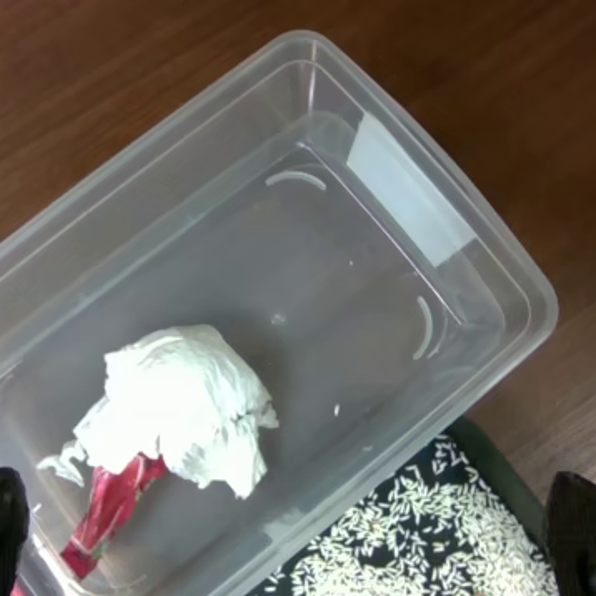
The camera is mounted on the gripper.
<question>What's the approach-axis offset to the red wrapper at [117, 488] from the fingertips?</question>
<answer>Roughly 157 mm ahead of the tips.</answer>
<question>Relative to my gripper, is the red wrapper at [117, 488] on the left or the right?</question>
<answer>The answer is left.</answer>
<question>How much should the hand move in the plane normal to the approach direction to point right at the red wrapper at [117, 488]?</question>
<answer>The gripper should go 94 mm left and 150 mm down.</answer>
